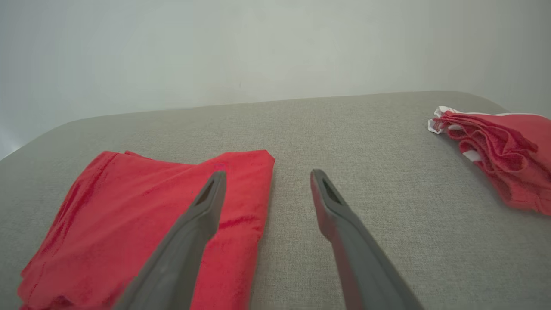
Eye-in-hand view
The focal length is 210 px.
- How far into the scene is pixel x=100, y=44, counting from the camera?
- Roughly 56.8cm from the viewpoint.
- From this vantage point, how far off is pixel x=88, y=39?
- Approximately 56.1cm.
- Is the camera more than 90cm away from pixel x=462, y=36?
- no
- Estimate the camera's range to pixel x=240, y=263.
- That's 15.9cm.
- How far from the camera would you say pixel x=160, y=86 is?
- 62.8cm or so.
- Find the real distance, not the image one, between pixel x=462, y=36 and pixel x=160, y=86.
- Roughly 80.5cm in a straight line.
